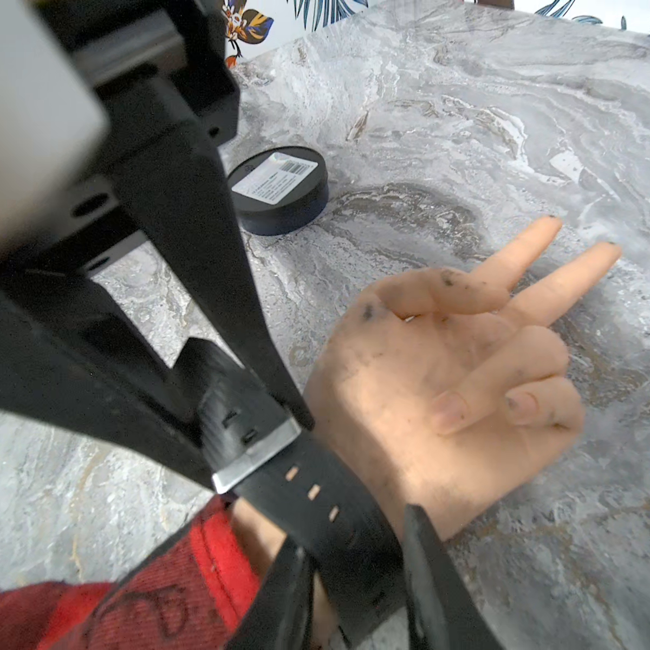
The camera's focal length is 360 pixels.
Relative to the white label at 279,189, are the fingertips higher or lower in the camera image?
Lower.
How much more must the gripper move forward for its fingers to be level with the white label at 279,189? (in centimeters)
21.1 centimeters.
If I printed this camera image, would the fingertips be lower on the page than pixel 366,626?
No.
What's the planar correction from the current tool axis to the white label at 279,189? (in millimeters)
Left by 64 millimeters, up by 48 millimeters.
